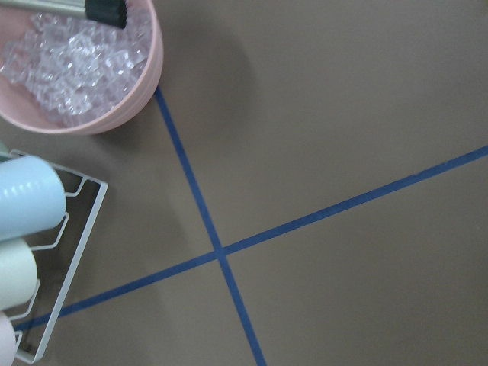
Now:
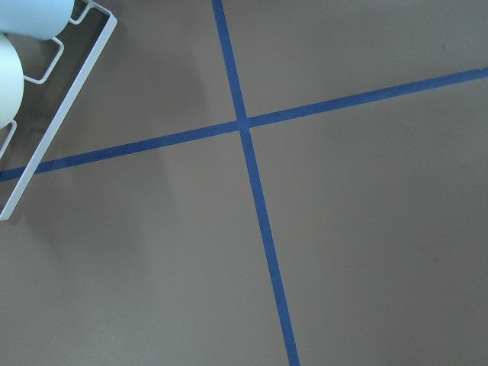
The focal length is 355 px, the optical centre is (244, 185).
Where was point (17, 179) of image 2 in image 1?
[45, 324]
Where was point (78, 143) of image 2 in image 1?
[90, 288]
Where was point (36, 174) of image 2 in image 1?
[59, 317]
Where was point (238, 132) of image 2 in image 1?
[216, 260]
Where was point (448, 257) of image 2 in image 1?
[421, 348]
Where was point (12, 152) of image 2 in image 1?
[39, 301]
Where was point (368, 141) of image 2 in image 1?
[328, 252]
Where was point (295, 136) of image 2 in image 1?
[265, 257]
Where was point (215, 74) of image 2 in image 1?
[191, 214]
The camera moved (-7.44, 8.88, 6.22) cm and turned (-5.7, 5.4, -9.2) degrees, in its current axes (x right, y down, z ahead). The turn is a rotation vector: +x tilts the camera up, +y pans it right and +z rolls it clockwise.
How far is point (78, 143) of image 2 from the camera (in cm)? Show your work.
Match in image 1: (90, 288)
Lens distortion: small
Without the rotation = (90, 288) rotated by (5.7, -5.4, 9.2) degrees = (40, 226)
Parallax in y = 226 - 143 = 83 px
Pixels from centre = 226 - 185 = 41 px
Depth = (focal length * move down - pixels from centre * move ahead) / parallax = (355 * 8.88 - 41 * 6.22) / 83 = (3152.4 - 255.02) / 83 = 2897.38 / 83 = 34.9 cm
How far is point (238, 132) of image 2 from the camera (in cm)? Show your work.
Match in image 1: (216, 260)
Lens distortion: small
Without the rotation = (216, 260) rotated by (5.7, -5.4, 9.2) degrees = (174, 217)
Parallax in y = 217 - 132 = 85 px
Pixels from centre = 217 - 185 = 32 px
Depth = (focal length * move down - pixels from centre * move ahead) / parallax = (355 * 8.88 - 32 * 6.22) / 85 = (3152.4 - 199.04) / 85 = 2953.36 / 85 = 34.7 cm
